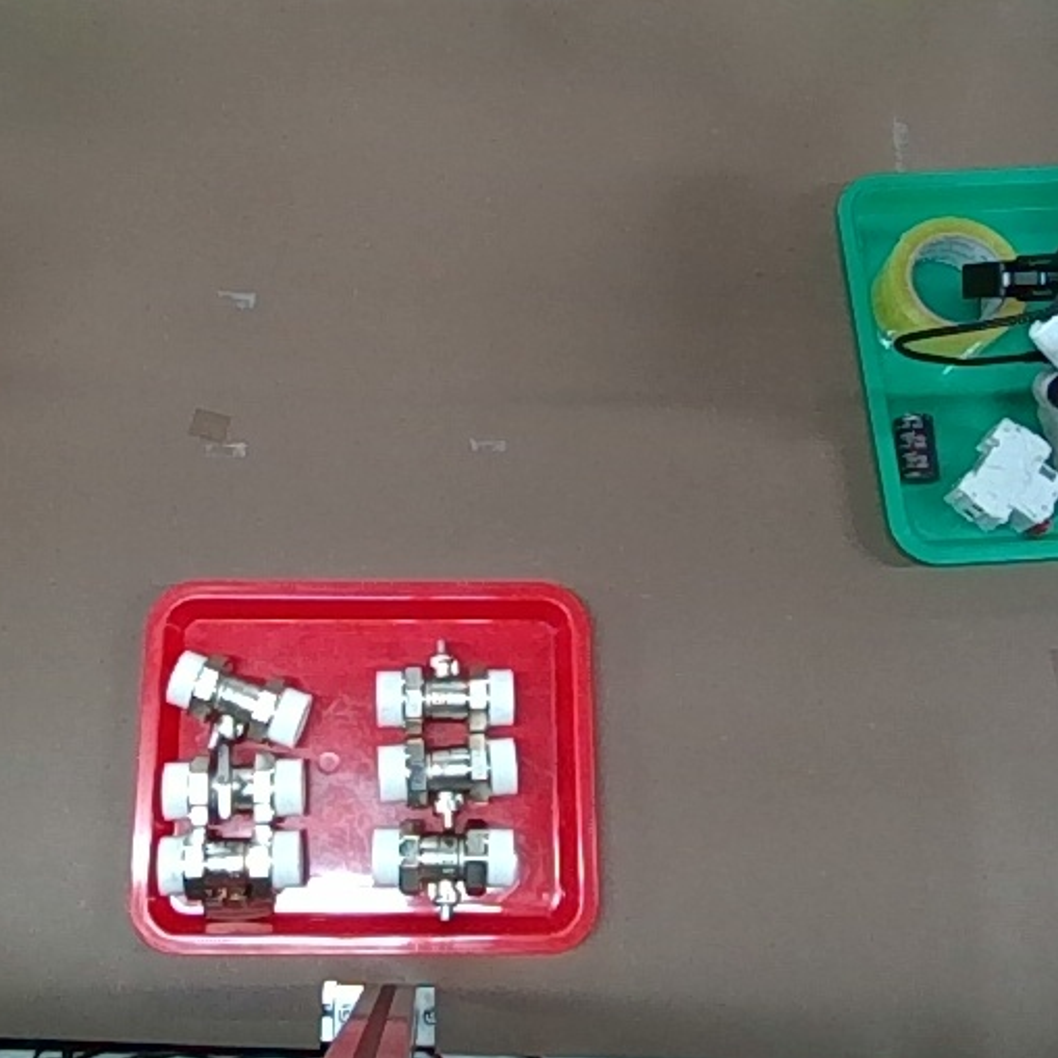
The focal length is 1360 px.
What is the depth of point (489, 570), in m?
1.070
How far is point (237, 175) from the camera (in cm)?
118.7
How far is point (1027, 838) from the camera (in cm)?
100.2
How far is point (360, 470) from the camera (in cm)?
109.9
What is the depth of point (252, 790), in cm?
97.0
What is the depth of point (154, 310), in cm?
114.4
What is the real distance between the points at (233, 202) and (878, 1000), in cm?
80.1
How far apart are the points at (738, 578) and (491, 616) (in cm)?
19.8
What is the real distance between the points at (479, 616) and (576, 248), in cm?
33.0
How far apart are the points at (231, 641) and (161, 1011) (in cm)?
26.6
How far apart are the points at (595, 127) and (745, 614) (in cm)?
44.0
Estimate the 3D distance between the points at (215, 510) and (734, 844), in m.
0.472
